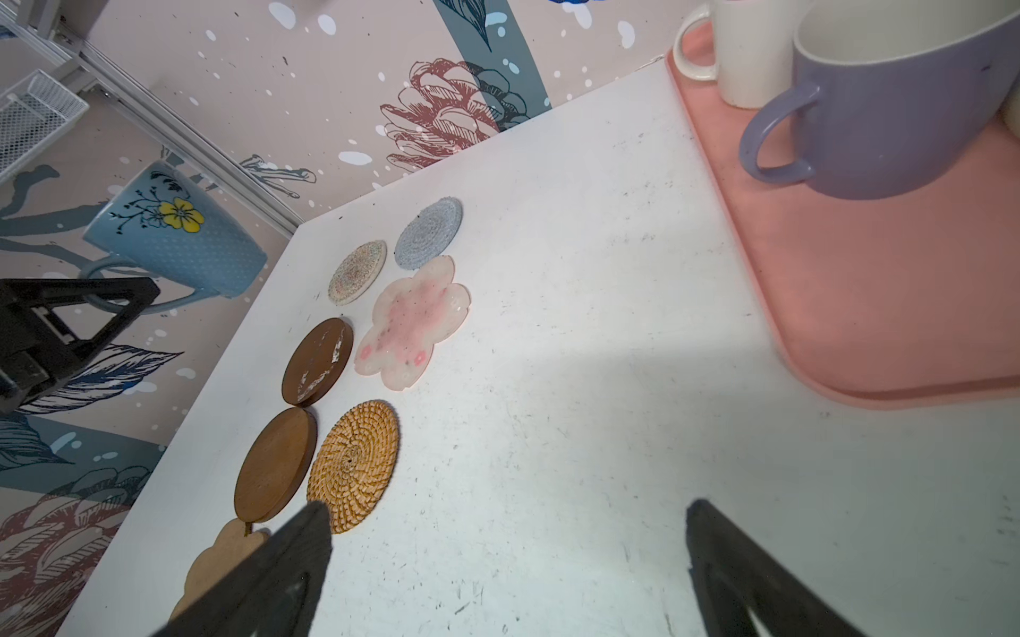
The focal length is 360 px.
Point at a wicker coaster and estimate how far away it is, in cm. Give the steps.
Position in the image: (359, 268)
Opposite edges: (334, 302), (381, 240)
Apparent span = √((381 - 334)² + (302 - 240)²) = 78 px
Physical span ≈ 10.5 cm
Distance from the camera = focal length · physical span / apparent span = 360 · 10.5 / 78 = 48.5 cm
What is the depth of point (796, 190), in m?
0.24
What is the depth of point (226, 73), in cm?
56.4
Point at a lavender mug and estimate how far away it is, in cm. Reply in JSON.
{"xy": [904, 69], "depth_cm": 15.6}
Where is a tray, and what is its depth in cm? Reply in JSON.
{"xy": [887, 282], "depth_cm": 18.9}
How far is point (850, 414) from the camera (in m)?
0.17
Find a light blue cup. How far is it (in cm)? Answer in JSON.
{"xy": [164, 231], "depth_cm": 28.4}
